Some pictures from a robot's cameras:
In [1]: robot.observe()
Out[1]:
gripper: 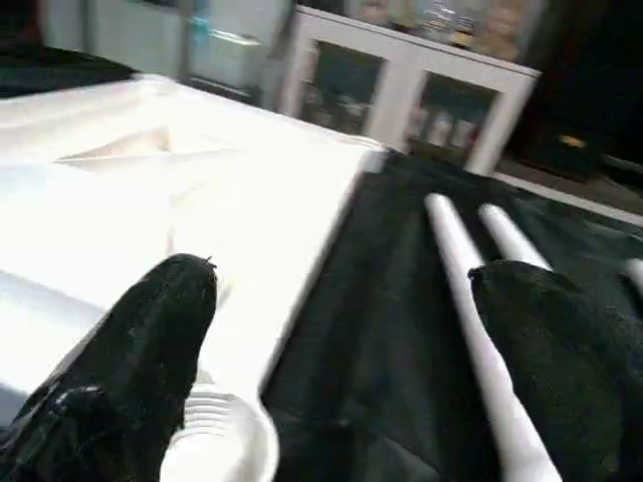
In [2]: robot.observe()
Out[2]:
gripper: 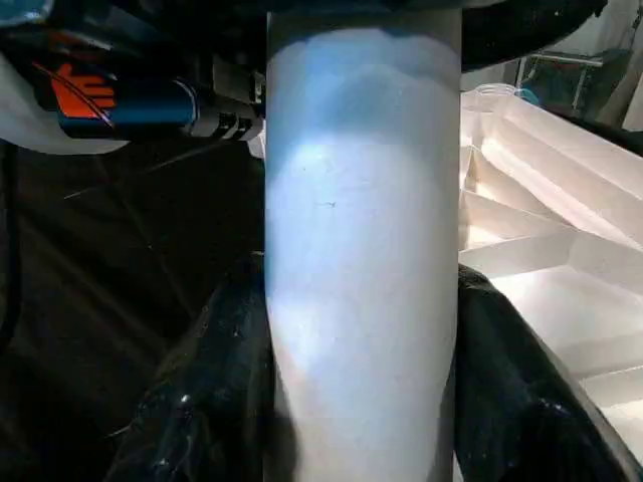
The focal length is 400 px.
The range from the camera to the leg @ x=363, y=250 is 7.1cm.
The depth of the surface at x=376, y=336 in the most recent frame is 7.2cm.
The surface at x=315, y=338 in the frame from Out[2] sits 7.5cm from the camera.
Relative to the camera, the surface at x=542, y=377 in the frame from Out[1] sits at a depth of 7.7cm.
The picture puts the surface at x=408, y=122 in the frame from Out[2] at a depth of 7.1cm.
